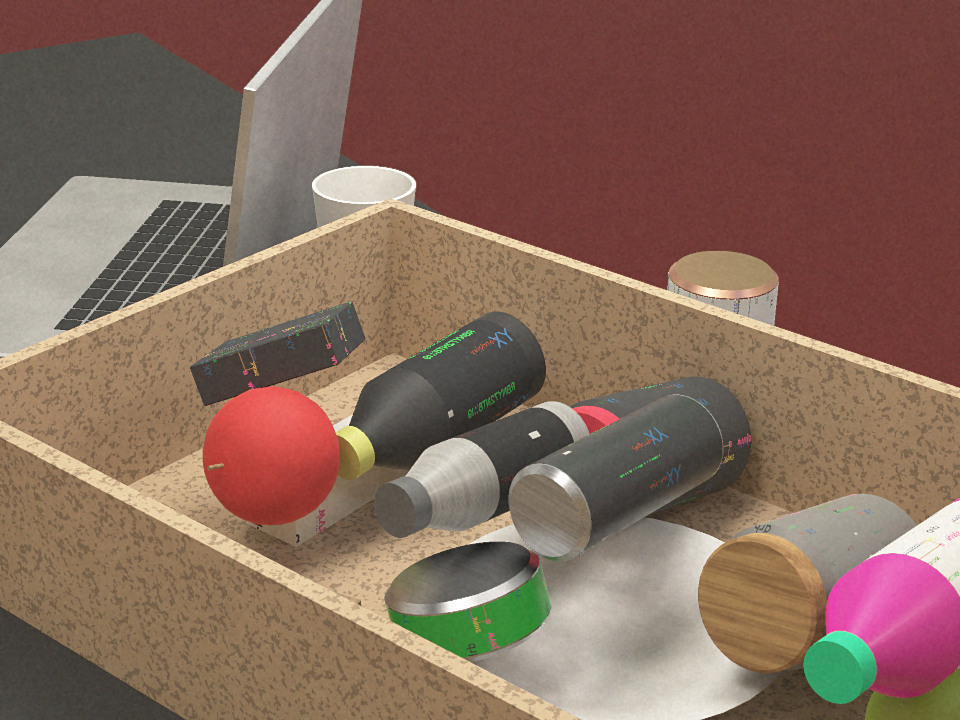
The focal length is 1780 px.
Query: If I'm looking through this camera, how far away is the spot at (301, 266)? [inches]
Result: 47.7 inches
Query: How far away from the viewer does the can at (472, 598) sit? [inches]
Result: 35.5 inches
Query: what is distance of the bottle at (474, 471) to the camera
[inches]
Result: 37.3 inches
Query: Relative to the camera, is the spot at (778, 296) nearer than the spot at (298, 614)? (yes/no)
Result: no
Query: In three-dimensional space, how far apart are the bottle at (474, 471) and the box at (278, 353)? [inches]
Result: 6.2 inches
